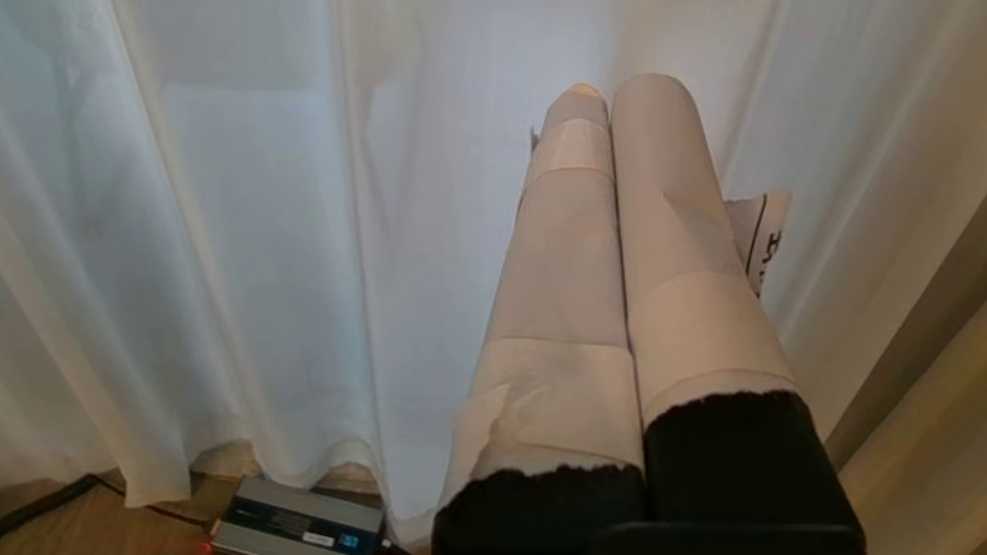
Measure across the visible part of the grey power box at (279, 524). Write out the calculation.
Real size ≈ 22.3 cm
Edge pixels: (224, 511), (379, 550)
Size in pixels = √((379 − 224)² + (550 − 511)²) = 160 px
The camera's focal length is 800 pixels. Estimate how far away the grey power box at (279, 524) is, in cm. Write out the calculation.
Depth = focal length × real size / size in pixels = 800 × 22.3 / 160 = 111.5 cm
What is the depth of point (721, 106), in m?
0.609
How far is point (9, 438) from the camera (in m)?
0.988
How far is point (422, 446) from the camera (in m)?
1.006
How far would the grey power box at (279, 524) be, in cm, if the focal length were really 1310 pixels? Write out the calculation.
Depth = focal length × real size / size in pixels = 1310 × 22.3 / 160 = 182.6 cm
